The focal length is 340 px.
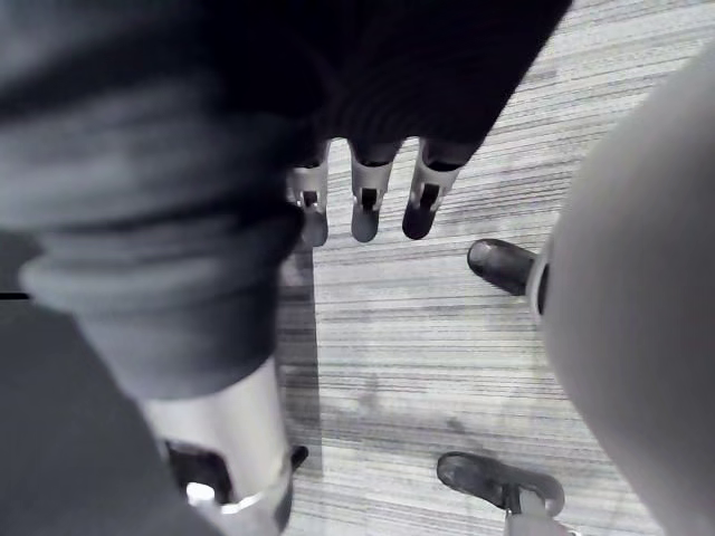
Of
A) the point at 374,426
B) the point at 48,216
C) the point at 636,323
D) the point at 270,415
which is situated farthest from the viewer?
the point at 374,426

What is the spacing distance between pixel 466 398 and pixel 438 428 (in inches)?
2.89

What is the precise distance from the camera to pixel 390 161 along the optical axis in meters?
0.126

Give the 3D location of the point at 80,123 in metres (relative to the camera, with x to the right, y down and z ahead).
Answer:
(-0.036, -0.021, 0.045)

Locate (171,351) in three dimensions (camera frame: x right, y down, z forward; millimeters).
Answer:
(-35, 14, 67)

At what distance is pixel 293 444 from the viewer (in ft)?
2.221

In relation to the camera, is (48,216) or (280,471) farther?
(280,471)

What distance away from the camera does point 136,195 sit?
5.2cm

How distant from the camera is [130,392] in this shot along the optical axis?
0.072 meters

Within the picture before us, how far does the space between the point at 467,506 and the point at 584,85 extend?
675 mm

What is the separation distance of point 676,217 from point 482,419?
0.501m

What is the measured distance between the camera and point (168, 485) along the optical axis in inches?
14.14

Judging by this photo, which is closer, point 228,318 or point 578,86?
point 228,318

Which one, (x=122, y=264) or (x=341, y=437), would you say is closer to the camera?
(x=122, y=264)

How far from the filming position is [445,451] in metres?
0.570

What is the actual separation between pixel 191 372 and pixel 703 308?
15.8 cm

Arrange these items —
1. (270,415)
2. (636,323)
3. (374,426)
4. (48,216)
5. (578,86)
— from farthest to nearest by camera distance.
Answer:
(374,426)
(578,86)
(636,323)
(270,415)
(48,216)

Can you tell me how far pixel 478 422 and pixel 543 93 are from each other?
0.515 metres

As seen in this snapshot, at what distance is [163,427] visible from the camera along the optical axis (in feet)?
0.239

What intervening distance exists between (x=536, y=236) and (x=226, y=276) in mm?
535

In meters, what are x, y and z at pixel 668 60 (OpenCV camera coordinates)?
(0.431, -0.297, 0.438)

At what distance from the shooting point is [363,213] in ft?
0.529

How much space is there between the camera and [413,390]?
58.2 cm
